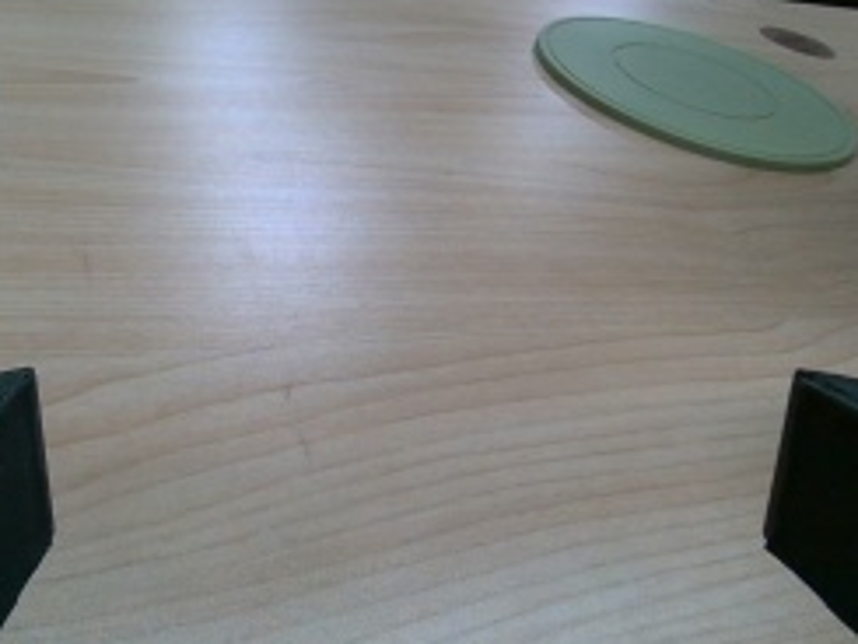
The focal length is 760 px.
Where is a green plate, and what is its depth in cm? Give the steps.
Position in the image: (698, 92)
Edges: (538, 40), (857, 146)
Size in the image = √((857 - 538)² + (146 - 40)²) = 336 px
True size ≈ 15.8 cm
Depth = focal length · true size / size in the image = 760 · 15.8 / 336 = 35.7 cm
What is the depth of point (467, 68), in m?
0.35
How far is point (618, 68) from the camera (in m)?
0.37
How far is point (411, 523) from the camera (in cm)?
15.9
